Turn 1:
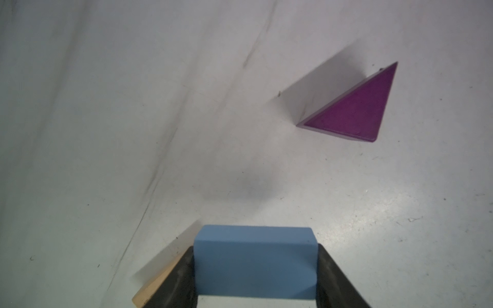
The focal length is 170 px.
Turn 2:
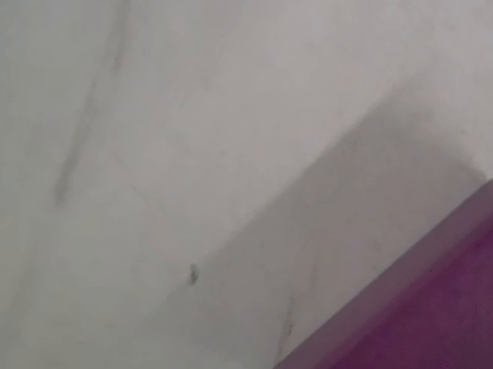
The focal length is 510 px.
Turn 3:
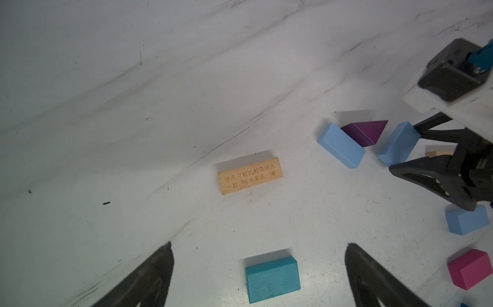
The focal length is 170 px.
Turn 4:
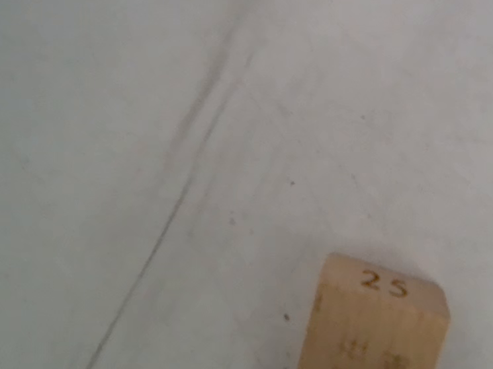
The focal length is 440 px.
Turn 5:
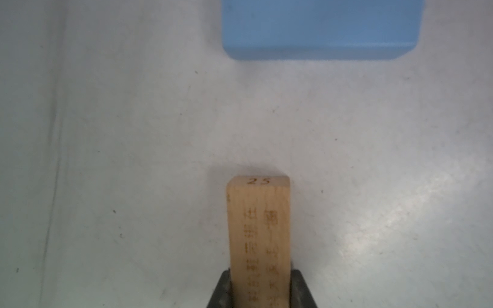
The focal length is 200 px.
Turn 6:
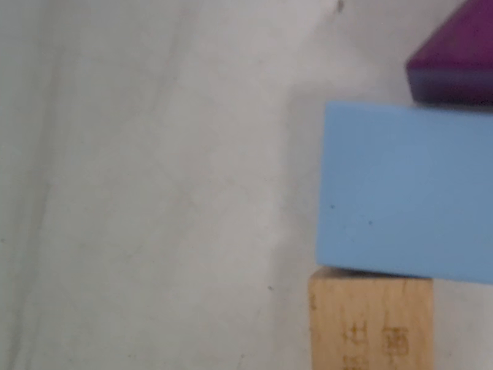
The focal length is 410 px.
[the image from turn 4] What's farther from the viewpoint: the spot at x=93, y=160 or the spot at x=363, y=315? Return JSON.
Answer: {"answer": "spot at x=93, y=160"}
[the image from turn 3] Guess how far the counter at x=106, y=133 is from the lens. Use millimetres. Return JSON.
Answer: {"answer_mm": 187}
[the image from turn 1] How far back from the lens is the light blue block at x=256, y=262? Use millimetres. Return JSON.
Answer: {"answer_mm": 77}
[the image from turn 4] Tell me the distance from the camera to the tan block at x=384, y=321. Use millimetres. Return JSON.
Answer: {"answer_mm": 75}
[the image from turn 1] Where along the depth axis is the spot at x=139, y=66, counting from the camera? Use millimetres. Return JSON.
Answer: {"answer_mm": 120}
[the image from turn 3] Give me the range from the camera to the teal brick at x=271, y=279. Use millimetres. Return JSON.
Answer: {"answer_mm": 192}
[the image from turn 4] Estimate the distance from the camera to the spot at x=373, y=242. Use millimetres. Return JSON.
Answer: {"answer_mm": 84}
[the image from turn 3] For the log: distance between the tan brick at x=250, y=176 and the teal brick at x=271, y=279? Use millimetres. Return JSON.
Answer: {"answer_mm": 110}
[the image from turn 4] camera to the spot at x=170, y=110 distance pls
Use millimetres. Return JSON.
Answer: {"answer_mm": 89}
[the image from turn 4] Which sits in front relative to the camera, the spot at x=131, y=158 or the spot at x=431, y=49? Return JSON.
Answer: {"answer": "spot at x=431, y=49"}
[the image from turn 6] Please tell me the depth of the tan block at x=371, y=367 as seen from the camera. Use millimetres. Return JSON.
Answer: {"answer_mm": 70}
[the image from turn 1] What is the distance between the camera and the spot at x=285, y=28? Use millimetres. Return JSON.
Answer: {"answer_mm": 112}
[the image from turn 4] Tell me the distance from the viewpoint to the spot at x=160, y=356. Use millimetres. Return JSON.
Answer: {"answer_mm": 101}
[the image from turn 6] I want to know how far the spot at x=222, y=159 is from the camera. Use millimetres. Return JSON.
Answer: {"answer_mm": 94}
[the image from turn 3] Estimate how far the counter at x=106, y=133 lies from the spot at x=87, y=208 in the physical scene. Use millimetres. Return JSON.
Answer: {"answer_mm": 75}
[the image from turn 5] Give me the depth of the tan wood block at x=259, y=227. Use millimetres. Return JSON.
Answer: {"answer_mm": 74}
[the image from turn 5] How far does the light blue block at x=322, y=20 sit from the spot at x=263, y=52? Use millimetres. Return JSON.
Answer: {"answer_mm": 20}
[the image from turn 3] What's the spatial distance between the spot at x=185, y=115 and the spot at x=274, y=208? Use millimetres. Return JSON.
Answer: {"answer_mm": 151}
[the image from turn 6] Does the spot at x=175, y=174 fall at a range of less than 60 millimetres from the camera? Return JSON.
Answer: {"answer": false}
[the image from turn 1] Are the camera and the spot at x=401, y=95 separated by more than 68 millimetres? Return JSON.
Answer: {"answer": true}
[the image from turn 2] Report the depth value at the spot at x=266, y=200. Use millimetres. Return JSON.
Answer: {"answer_mm": 97}
